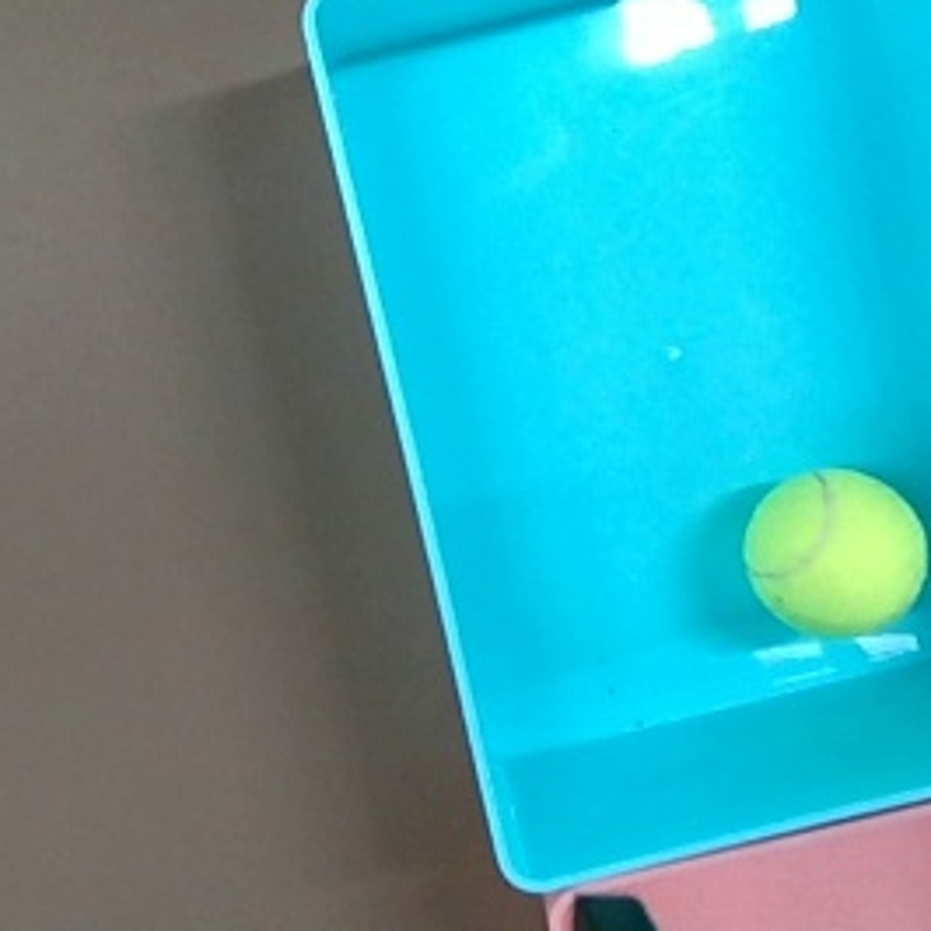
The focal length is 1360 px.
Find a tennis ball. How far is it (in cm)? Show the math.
Pixel: (838, 547)
Endpoints: (747, 553), (925, 553)
Size in the image = 925 − 747 = 178 px
Physical size ≈ 6.3 cm
Depth = focal length × physical size ÷ size in the image = 1360 × 6.3 ÷ 178 = 48.1 cm
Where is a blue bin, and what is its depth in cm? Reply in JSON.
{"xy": [712, 166], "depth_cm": 54.3}
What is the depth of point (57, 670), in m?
0.563
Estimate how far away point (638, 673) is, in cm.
56.4
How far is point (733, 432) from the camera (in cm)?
55.3
